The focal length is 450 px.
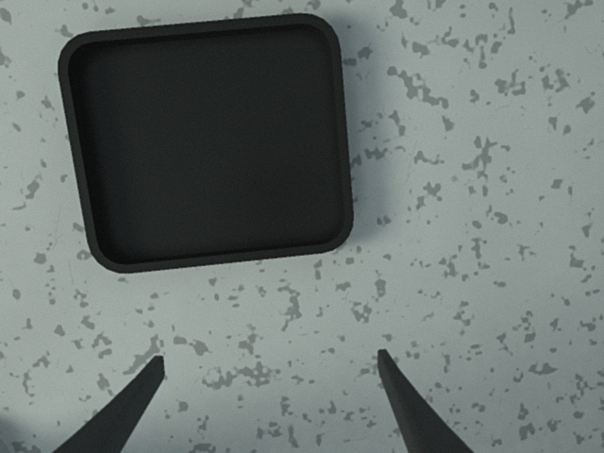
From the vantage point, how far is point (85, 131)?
0.277 m

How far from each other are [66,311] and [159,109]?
148 millimetres

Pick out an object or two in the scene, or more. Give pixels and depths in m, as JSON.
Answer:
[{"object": "tray", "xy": [209, 141], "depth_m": 0.284}]

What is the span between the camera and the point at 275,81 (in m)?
0.280

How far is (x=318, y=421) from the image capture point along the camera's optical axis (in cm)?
32.1

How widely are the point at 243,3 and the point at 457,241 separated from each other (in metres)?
0.207

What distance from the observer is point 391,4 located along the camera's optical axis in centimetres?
28.0

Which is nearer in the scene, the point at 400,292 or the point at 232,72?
the point at 232,72

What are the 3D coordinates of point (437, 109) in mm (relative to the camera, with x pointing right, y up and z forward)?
(88, 76, 291)

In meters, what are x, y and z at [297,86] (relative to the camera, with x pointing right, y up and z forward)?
(-0.003, 0.088, 0.282)

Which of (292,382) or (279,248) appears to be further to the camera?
(292,382)

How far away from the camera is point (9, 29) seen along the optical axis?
27.2cm

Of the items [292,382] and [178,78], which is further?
[292,382]

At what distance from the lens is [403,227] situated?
0.302 meters

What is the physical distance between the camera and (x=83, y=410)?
1.020 feet

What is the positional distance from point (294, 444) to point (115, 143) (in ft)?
0.792

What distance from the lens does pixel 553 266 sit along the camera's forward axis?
0.311 m

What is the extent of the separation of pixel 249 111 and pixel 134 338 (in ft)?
0.560
